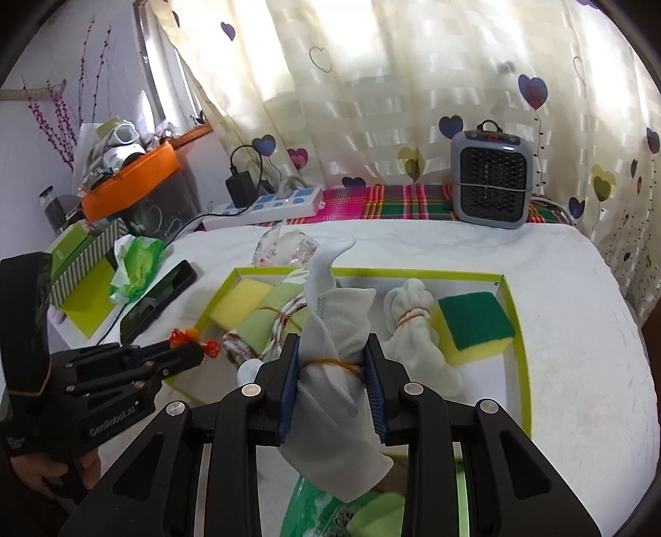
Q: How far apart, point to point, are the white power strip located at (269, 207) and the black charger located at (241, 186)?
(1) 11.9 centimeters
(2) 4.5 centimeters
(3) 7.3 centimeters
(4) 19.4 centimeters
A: (3)
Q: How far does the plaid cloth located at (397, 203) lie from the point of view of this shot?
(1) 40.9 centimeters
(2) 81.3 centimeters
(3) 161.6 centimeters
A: (1)
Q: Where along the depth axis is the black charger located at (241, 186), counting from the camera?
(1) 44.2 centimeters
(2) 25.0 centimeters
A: (1)
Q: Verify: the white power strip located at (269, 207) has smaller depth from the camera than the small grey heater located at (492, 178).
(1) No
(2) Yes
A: (1)
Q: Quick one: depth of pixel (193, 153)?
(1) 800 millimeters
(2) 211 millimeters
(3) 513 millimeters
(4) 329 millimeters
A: (3)
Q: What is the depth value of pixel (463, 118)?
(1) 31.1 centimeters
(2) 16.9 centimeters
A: (1)
